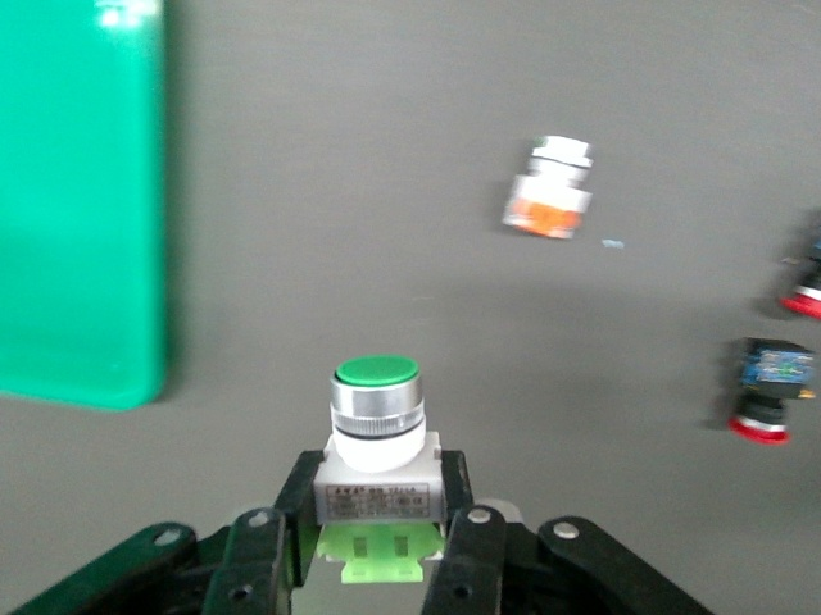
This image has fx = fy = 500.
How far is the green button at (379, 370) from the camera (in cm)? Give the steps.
Physical size: about 2.5 cm
Edges: (336, 370), (418, 370)
Apparent size = 418 - 336 = 82 px
Distance from the camera = focal length * physical size / apparent size = 500 * 2.5 / 82 = 15.2 cm
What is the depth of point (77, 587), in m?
0.094
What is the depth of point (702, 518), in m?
0.435
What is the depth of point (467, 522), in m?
0.116
